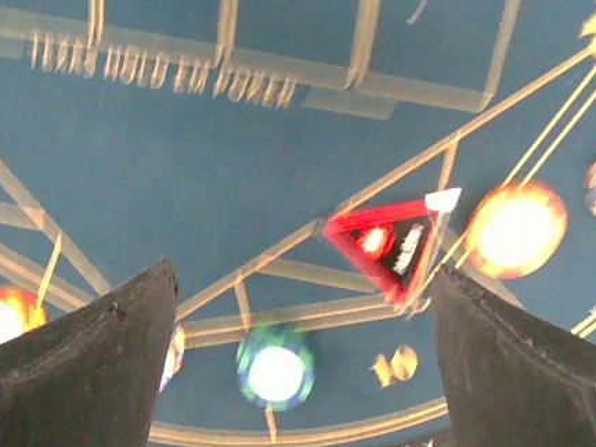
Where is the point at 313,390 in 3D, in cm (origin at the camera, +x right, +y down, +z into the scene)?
(0.9, 9.6, 31.6)

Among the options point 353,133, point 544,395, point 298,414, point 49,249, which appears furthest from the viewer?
point 298,414

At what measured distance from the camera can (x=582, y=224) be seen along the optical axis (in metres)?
0.258

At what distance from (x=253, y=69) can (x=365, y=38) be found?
0.054 meters

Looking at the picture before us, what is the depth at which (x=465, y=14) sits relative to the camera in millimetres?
231

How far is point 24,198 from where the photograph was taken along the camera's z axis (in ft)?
0.962

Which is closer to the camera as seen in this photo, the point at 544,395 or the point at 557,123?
the point at 544,395

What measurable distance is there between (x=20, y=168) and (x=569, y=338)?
27.8 centimetres

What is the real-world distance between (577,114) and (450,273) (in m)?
0.150

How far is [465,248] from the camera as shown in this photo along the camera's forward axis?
27.1 cm

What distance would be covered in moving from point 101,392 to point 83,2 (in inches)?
8.37

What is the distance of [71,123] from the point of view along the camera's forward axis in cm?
27.4

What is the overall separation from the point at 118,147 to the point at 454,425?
214mm

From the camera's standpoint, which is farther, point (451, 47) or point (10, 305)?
point (10, 305)

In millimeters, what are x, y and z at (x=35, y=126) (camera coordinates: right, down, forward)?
(-135, -50, 277)

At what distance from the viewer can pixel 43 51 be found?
0.262m

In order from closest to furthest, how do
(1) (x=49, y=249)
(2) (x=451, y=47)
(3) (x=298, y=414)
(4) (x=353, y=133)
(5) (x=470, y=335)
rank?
(5) (x=470, y=335), (2) (x=451, y=47), (4) (x=353, y=133), (1) (x=49, y=249), (3) (x=298, y=414)

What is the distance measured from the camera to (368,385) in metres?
0.309

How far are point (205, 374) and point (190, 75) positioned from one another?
0.171 metres

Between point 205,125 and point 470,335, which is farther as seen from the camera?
point 205,125

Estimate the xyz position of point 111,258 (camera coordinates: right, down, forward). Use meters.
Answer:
(-0.103, 0.019, 0.300)

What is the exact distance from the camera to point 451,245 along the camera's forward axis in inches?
10.65

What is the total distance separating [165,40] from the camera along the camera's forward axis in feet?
0.827
